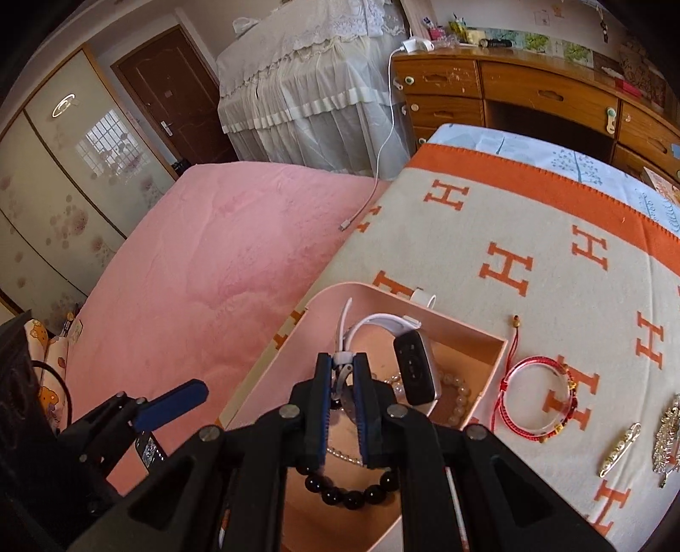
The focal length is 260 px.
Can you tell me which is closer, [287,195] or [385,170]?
[287,195]

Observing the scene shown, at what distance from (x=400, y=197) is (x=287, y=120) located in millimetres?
1265

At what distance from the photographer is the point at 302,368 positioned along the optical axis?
0.198 metres

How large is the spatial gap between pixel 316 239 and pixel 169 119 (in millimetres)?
2886

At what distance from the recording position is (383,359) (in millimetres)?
193

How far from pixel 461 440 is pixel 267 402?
15.2 centimetres

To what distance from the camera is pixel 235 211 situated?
70.5 centimetres

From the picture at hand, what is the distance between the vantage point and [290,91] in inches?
39.88

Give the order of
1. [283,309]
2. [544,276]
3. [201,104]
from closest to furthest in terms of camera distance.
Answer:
1. [544,276]
2. [283,309]
3. [201,104]

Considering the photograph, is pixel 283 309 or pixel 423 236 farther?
pixel 283 309

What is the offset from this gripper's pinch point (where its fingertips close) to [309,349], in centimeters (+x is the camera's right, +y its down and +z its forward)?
(-2.6, 0.7, 6.7)

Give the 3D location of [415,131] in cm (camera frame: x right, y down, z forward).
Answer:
(32.4, -70.3, 94.2)

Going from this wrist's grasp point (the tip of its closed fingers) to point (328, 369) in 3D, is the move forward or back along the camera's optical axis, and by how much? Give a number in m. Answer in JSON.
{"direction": "back", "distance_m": 0.022}

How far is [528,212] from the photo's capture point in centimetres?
21.4

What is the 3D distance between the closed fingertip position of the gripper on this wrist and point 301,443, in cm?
6.0

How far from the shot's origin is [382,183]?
1.734ft

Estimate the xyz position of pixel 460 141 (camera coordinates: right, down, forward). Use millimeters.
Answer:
(183, -233, 320)

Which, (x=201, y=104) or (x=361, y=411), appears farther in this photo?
(x=201, y=104)

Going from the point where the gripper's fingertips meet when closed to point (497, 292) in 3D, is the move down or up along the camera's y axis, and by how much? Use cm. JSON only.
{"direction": "up", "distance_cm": 3.7}

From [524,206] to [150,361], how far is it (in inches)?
30.73

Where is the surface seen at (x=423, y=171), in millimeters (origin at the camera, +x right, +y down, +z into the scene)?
(107, -158, 302)

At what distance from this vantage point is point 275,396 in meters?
0.185

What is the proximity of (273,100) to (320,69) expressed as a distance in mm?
431

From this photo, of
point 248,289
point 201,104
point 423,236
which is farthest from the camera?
point 201,104

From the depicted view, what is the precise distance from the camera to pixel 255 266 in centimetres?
52.8

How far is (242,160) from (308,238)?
1909 mm

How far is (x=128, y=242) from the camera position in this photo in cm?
118.7
